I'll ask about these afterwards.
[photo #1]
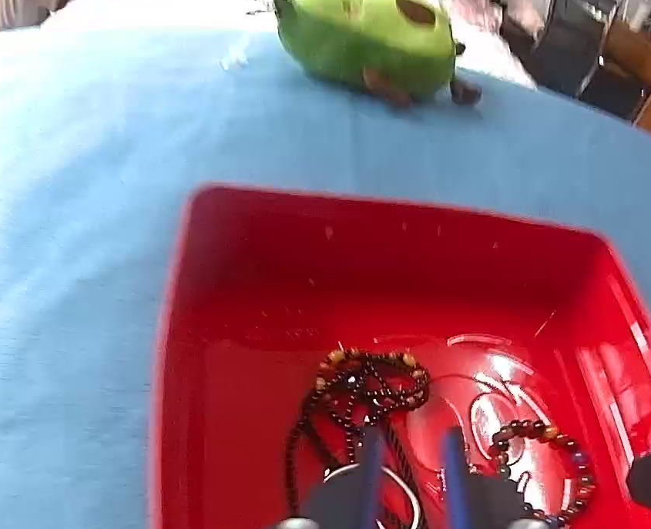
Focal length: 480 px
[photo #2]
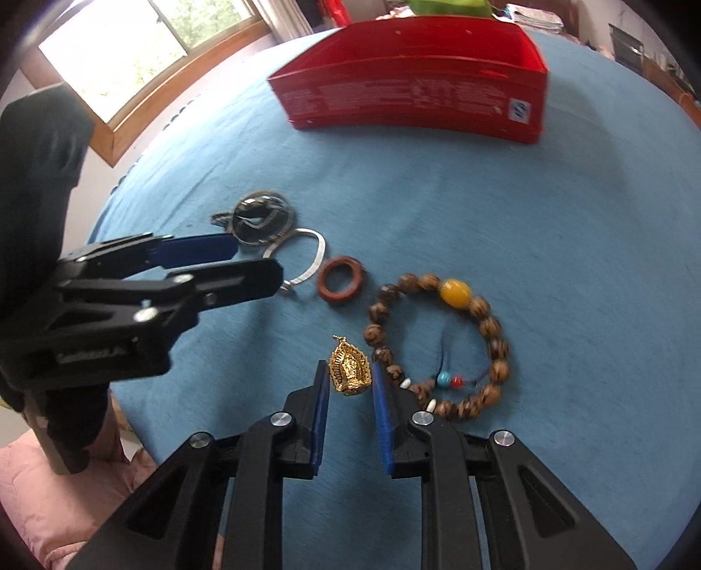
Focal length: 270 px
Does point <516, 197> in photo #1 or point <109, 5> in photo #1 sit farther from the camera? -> point <109, 5> in photo #1
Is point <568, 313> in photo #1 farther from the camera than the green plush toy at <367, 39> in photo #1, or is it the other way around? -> the green plush toy at <367, 39> in photo #1
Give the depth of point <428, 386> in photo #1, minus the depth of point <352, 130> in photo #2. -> 37 mm
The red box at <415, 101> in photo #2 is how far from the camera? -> 166 mm
